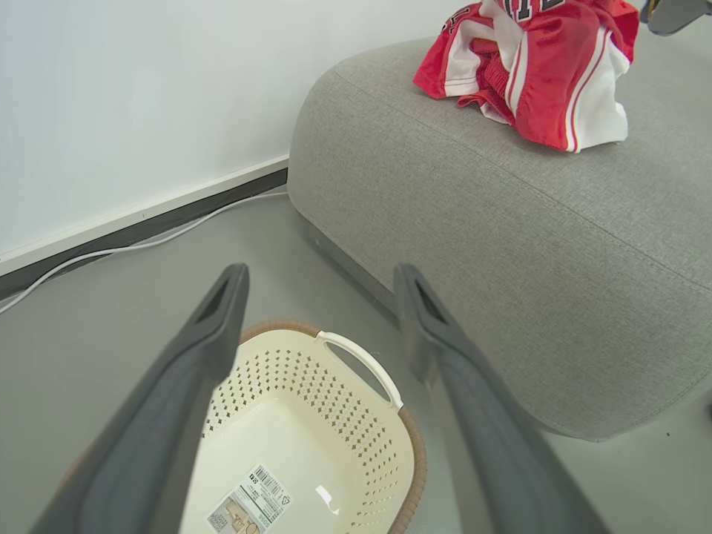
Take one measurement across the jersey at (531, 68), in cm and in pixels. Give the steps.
Physical size: about 18.2 cm
Endpoints: (426, 57), (618, 78)
Size in pixels = sqrt((618 - 426)^2 + (78 - 57)^2) = 193 px
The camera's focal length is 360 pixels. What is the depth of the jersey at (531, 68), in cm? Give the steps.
Depth = focal length * physical size / size in pixels = 360 * 18.2 / 193 = 33.9 cm
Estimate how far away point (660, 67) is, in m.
0.49
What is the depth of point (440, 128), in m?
0.38
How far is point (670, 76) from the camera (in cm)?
47.6
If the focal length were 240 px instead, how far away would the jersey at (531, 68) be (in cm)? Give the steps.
Depth = focal length * physical size / size in pixels = 240 * 18.2 / 193 = 22.6 cm
